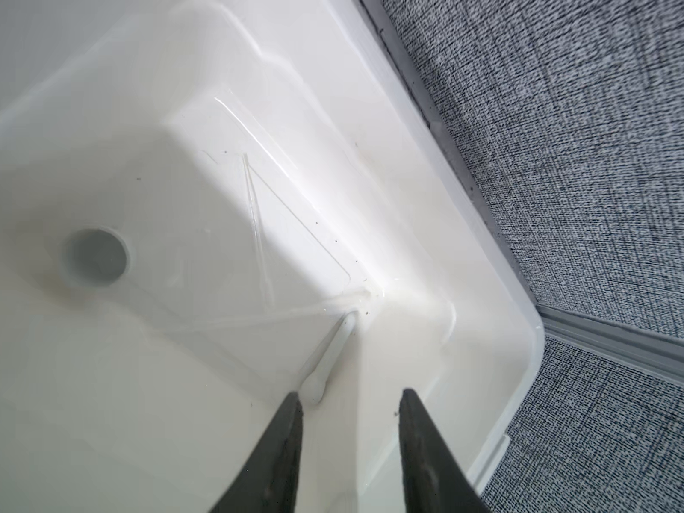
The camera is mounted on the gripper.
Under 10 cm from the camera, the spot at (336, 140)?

nope

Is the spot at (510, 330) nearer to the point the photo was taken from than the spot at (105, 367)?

yep

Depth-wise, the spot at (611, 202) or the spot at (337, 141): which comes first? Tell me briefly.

the spot at (337, 141)

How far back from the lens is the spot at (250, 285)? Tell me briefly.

28.7 cm from the camera.

